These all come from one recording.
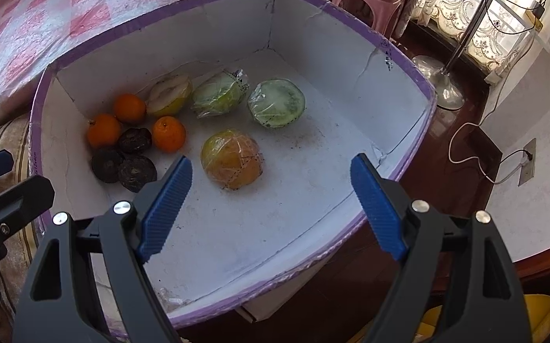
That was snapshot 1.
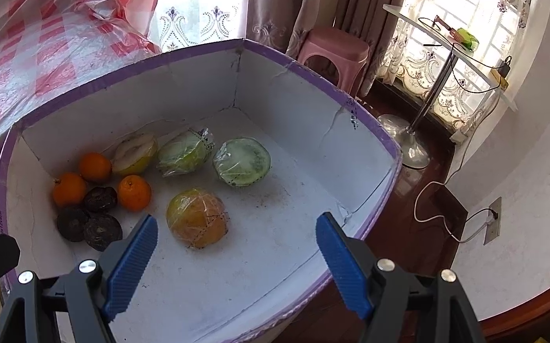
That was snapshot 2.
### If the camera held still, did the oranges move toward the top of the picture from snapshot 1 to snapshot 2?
No

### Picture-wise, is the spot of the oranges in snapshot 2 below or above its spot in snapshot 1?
Below

